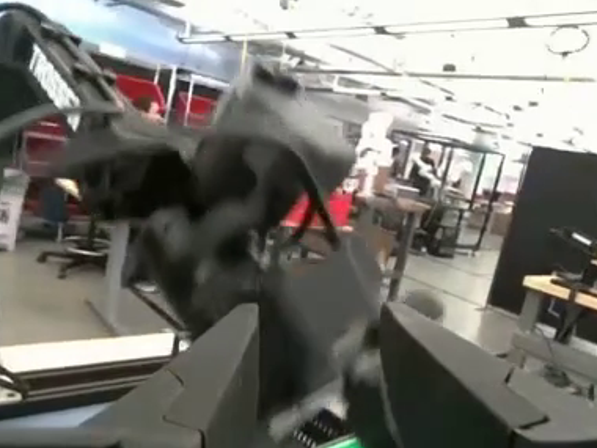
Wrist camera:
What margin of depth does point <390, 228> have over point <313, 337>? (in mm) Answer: 3596 millimetres, approximately.
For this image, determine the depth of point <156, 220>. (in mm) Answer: It's about 265 millimetres away.
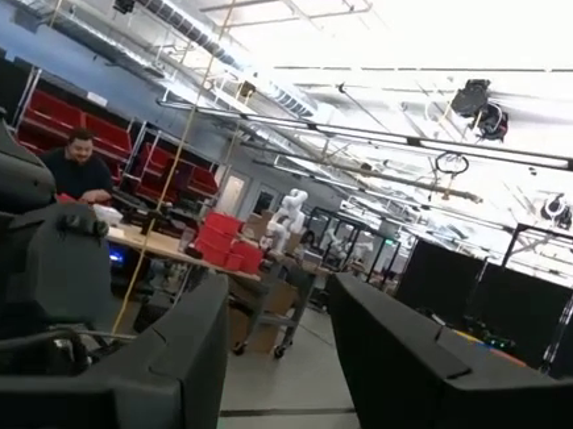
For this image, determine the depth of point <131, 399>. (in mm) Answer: It's about 37 millimetres away.
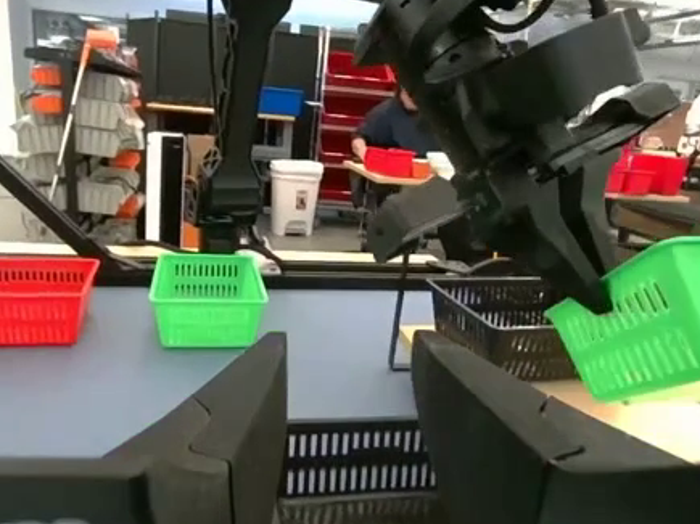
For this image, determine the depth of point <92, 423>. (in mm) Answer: It's about 364 millimetres away.
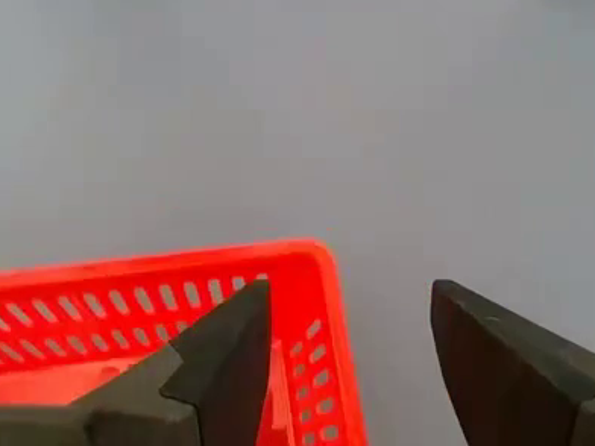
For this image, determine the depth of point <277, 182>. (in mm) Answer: It's about 216 millimetres away.
